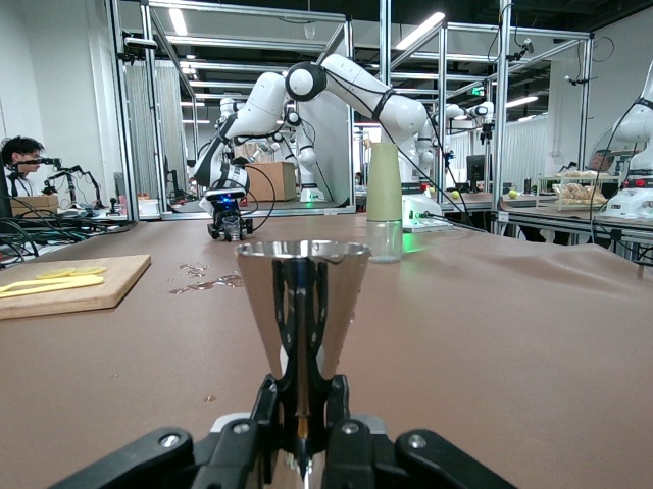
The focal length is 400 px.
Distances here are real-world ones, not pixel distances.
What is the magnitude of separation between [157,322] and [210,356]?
0.435 ft

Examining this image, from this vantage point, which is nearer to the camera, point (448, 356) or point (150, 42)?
point (448, 356)

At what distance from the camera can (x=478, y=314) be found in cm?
47.1

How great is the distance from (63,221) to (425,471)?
5.412ft

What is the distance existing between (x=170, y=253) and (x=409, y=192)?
71.9 cm

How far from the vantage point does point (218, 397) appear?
30.0cm

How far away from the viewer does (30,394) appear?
31.0cm

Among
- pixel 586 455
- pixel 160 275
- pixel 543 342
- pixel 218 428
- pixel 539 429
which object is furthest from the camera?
pixel 160 275

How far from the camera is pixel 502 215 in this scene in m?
2.01

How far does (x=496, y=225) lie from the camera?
204.8 cm

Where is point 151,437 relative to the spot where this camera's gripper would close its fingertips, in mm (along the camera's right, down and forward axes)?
(-40, -9, -54)

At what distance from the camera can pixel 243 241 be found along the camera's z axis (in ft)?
3.62

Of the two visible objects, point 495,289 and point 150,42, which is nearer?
point 495,289

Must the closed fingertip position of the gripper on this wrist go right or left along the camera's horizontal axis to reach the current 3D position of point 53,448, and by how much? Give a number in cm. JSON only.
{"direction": "left", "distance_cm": 16.2}

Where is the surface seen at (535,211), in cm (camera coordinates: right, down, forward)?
(100.0, -18.4, 191.8)

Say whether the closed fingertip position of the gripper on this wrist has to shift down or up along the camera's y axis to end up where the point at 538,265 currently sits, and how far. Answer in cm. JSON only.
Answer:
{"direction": "up", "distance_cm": 3.2}

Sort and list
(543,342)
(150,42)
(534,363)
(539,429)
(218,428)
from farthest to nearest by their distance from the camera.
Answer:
(150,42) > (543,342) > (534,363) > (539,429) > (218,428)

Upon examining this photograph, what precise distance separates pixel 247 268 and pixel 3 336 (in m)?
0.47

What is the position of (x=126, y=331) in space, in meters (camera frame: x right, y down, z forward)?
(-0.229, 0.093, 0.441)

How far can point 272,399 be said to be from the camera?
139mm

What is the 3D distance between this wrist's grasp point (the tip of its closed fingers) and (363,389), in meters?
0.16

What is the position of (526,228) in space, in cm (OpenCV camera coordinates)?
(95.7, -9.9, 191.3)

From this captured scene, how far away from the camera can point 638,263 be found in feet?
2.30

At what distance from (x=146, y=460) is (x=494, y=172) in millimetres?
2183

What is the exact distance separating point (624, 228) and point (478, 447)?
145.4 centimetres

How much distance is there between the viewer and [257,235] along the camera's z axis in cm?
122.5

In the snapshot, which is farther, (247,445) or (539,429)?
(539,429)
